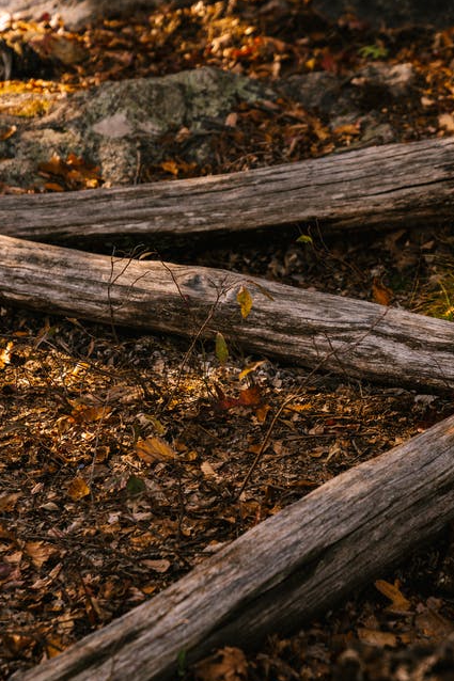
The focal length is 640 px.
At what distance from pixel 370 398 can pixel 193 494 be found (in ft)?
3.45

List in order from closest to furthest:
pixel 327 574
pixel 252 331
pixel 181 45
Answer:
pixel 327 574
pixel 252 331
pixel 181 45

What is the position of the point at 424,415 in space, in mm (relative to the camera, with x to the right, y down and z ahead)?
(939, 358, 3031)

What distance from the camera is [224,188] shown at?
4.07 metres

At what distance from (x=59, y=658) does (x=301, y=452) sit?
141cm

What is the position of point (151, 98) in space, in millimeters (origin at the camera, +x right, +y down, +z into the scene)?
(-600, -1913, 5144)

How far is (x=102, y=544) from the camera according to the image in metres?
2.50

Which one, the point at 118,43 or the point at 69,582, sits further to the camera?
the point at 118,43

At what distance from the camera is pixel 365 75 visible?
17.1 feet

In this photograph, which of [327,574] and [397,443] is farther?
[397,443]

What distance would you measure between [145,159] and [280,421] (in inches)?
103

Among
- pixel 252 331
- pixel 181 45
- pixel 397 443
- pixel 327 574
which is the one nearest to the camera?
pixel 327 574

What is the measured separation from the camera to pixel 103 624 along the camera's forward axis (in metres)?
2.18

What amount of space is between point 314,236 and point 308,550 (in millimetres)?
2412

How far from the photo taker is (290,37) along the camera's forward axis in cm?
582

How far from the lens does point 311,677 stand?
6.46 feet

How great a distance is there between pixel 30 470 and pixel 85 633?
0.94m

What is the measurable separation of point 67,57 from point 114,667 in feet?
18.7

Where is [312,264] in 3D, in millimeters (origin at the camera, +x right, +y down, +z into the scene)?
(550, -490, 4137)

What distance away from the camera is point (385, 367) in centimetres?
320

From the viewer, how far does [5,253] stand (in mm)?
3832

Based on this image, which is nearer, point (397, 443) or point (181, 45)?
point (397, 443)

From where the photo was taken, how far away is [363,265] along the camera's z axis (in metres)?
4.10
